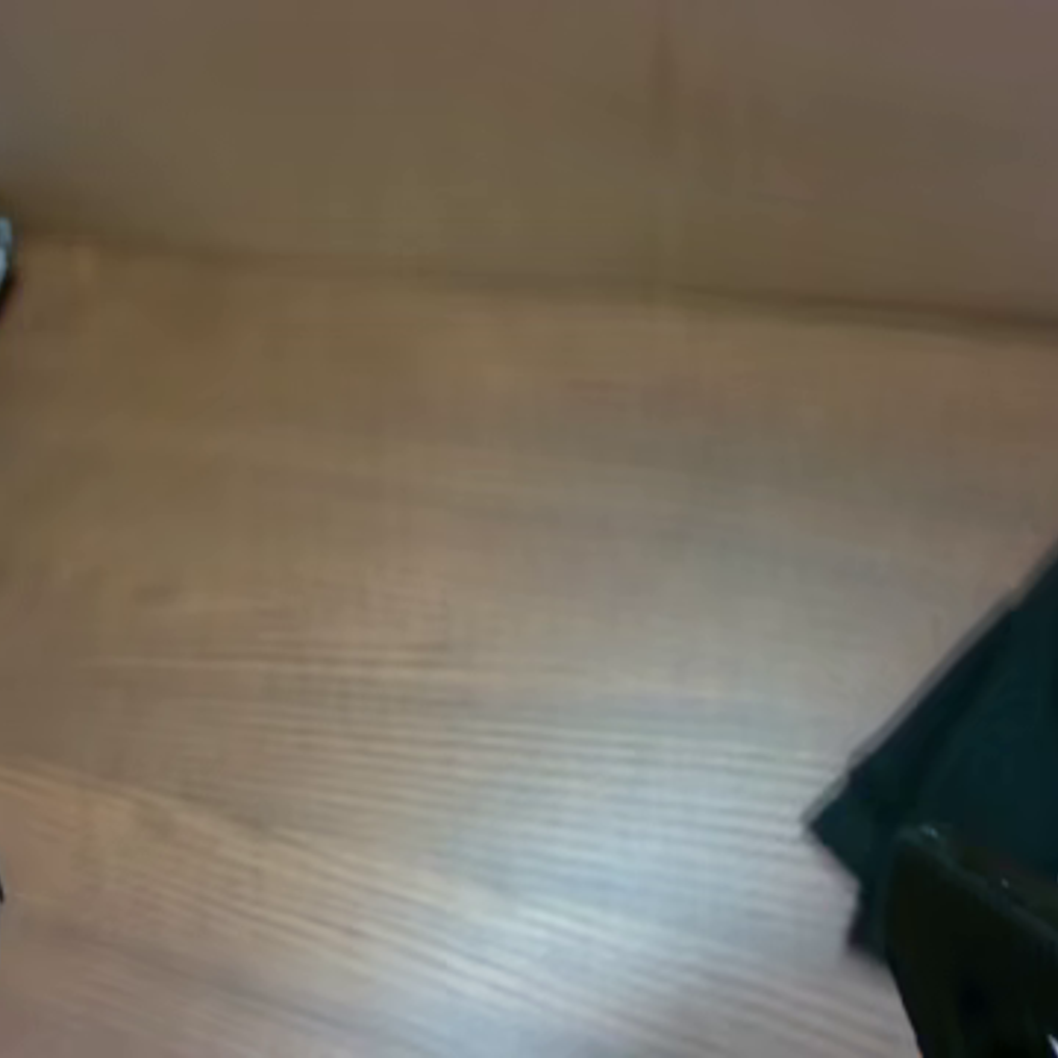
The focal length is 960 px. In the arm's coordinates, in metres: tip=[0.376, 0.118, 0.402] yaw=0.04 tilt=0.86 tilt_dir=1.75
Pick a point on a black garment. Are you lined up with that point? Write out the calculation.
Black garment: at (985, 765)
Going straight down, the gripper lands at: (572, 936)
Gap right in the image ≈ 0.198 m
Gap up in the image ≈ 0.075 m
Image right, in the arm's axes = (cos(yaw), sin(yaw)) = (cos(0.04), sin(0.04)) = (0.999, 0.040)
Image up, in the arm's axes = (-sin(yaw), cos(yaw)) = (-0.040, 0.999)
Move = gap right × image right + gap up × image up = 0.198 × (0.999, 0.040) + 0.075 × (-0.040, 0.999) = (0.195, 0.083) m
Goal = tip + move = (0.376, 0.118) + (0.195, 0.083) = (0.571, 0.201) m
Distance to move = √(0.195² + 0.083²) = 0.212 m
Lined up (within 0.02 m)? 0.212 ≥ 0.02, so no
